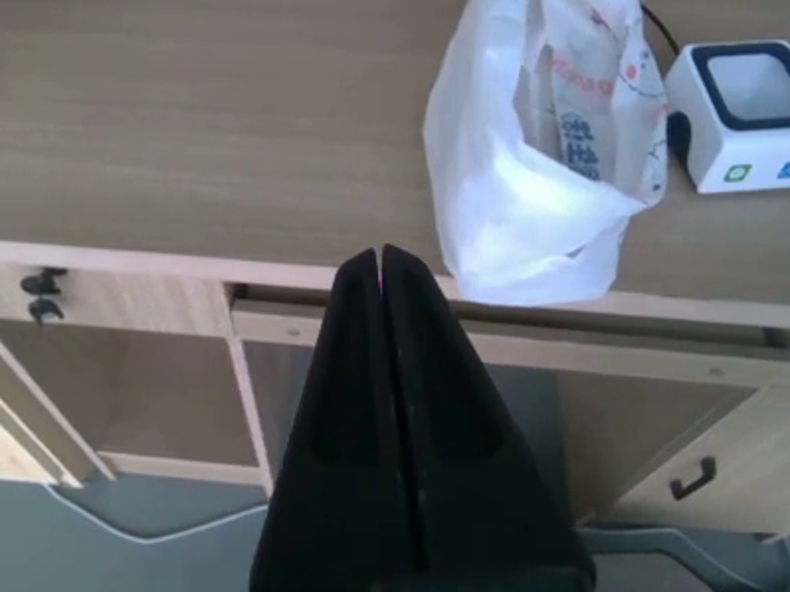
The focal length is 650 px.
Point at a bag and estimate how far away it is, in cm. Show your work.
Pixel: (545, 115)
Edge pixels: (426, 117), (664, 117)
Size in the image = 664 - 426 = 238 px
Actual size ≈ 18.9 cm
Distance from the camera = focal length × actual size / size in the image = 650 × 18.9 / 238 = 51.6 cm
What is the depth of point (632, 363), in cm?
57.7
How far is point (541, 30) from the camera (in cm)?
61.1
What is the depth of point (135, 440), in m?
1.036
